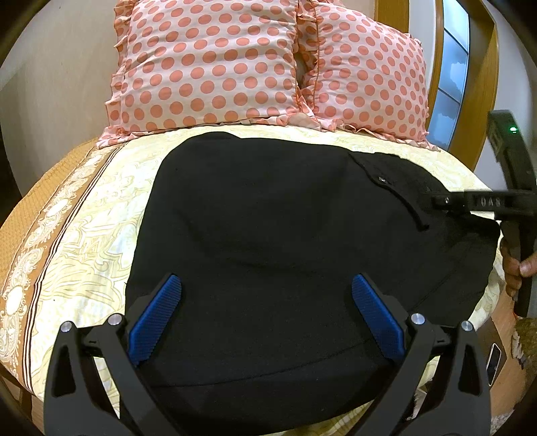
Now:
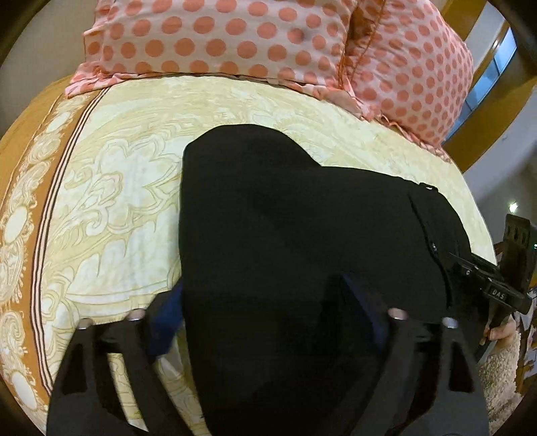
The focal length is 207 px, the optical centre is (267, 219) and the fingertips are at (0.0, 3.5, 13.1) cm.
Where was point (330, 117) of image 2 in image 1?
[289, 134]
